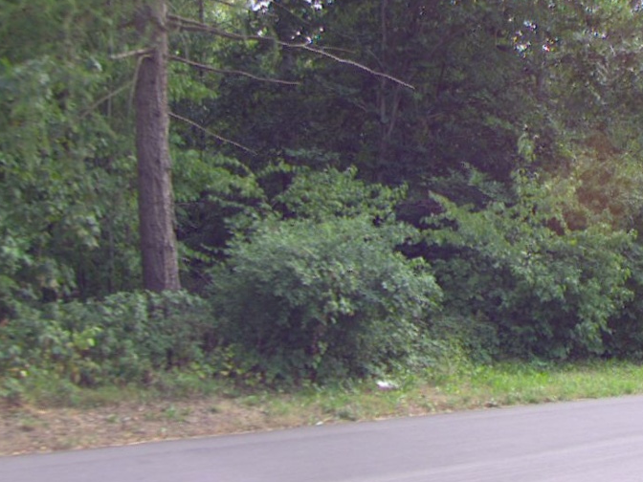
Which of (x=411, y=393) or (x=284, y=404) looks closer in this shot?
(x=284, y=404)

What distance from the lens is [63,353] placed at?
32.0 ft

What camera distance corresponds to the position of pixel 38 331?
934 cm

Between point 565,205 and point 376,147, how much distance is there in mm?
4312

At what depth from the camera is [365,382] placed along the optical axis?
11448 millimetres

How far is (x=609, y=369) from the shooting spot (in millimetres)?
14862

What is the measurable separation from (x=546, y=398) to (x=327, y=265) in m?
3.24

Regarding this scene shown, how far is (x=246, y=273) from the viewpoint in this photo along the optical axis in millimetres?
11525

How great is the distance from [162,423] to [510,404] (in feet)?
14.5

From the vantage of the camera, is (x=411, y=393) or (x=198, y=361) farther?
(x=411, y=393)

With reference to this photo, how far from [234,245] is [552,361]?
5.67 meters

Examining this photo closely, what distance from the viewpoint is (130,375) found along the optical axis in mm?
9715

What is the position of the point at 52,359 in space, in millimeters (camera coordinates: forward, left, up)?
(9749, 2780, -1177)

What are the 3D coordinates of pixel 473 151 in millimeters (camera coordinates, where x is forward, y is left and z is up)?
(19102, -3026, 1708)

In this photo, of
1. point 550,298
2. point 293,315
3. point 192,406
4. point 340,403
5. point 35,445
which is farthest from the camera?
point 550,298

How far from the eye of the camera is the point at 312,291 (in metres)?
10.8

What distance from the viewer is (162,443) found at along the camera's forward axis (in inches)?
311

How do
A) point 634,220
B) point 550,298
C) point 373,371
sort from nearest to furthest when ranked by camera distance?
point 373,371
point 550,298
point 634,220

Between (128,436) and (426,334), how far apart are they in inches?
296

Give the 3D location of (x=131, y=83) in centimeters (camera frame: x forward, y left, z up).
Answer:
(1198, 238, 189)

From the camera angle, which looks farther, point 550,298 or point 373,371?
point 550,298

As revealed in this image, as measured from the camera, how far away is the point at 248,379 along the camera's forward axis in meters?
10.5

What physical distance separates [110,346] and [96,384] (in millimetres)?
515
